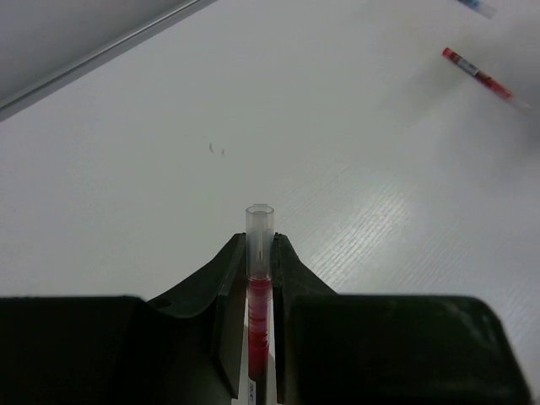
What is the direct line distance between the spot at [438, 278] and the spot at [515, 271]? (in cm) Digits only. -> 8.3
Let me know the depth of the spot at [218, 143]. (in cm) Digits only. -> 41.2
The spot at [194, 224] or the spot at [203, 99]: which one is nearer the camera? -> spot at [194, 224]
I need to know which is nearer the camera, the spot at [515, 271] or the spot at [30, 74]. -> spot at [515, 271]
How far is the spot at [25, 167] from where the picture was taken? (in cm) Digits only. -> 39.6
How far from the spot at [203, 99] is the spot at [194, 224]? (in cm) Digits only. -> 17.8
